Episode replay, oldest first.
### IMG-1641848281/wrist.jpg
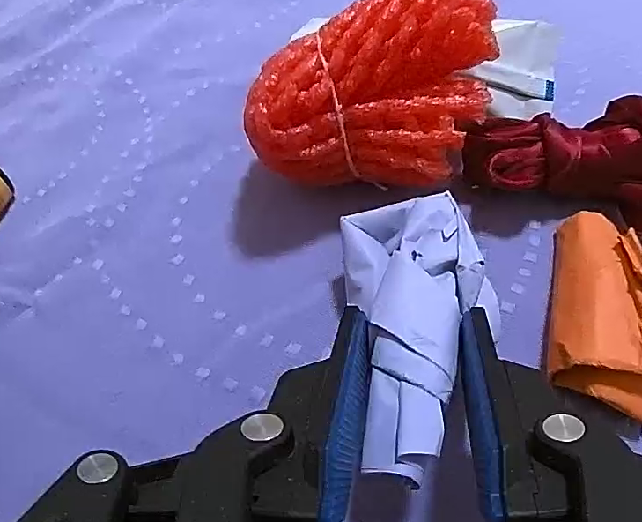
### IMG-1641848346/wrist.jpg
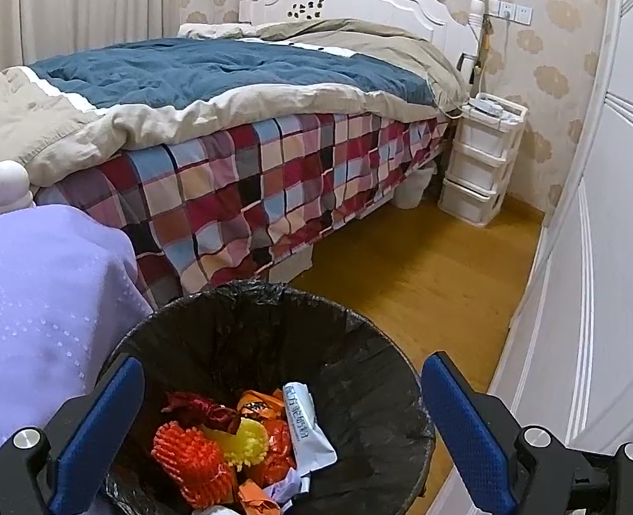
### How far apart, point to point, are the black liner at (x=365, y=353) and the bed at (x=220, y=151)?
45.5 centimetres

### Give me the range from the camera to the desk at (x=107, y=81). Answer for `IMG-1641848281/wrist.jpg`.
23.3 centimetres

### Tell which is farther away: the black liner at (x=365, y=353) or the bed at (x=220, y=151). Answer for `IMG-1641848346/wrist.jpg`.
the bed

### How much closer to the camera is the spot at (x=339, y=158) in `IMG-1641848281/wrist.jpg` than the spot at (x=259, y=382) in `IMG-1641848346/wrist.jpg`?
26.9 centimetres

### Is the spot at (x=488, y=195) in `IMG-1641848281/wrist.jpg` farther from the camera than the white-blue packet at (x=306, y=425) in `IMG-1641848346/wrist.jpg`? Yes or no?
no

